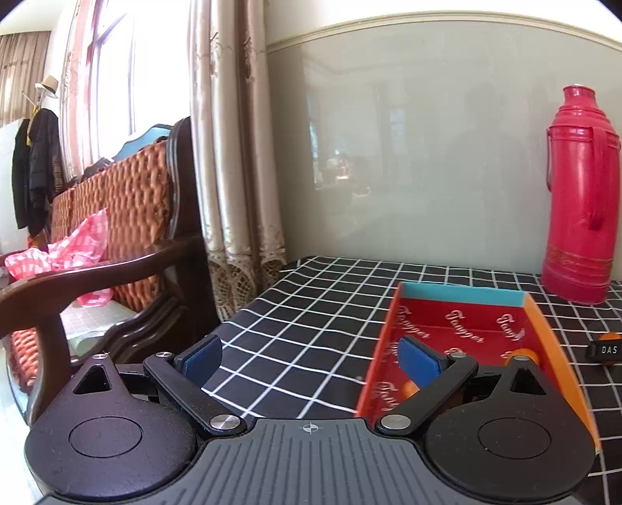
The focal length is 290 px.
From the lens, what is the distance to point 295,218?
0.692 m

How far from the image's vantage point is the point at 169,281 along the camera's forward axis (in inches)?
26.41

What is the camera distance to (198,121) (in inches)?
21.56

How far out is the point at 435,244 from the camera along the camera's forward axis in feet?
1.819

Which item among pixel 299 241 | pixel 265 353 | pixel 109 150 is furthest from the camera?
pixel 109 150

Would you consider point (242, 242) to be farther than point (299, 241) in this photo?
No

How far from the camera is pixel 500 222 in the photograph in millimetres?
478

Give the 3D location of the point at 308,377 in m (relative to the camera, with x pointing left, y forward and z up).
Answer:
(0.002, 0.277, -0.110)

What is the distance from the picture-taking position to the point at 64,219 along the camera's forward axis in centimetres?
116.5

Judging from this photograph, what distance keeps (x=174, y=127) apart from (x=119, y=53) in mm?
1099

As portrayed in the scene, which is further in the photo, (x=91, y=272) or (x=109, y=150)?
(x=109, y=150)

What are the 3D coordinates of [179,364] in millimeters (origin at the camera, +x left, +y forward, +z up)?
(47, 93, -35)

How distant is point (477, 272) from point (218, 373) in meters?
0.475

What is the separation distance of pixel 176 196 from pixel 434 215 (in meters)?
0.607

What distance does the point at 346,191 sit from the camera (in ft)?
2.014

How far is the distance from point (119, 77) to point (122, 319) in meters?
1.306

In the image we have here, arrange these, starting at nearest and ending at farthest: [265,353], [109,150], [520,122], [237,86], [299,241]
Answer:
[265,353], [520,122], [237,86], [299,241], [109,150]

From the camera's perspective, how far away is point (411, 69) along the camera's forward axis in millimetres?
464

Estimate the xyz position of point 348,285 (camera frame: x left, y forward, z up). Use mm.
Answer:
(-65, 490, -31)

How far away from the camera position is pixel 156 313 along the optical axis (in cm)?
63.9

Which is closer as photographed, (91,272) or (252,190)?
(91,272)

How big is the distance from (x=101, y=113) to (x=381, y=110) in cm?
162.0

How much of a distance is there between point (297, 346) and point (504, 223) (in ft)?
1.508
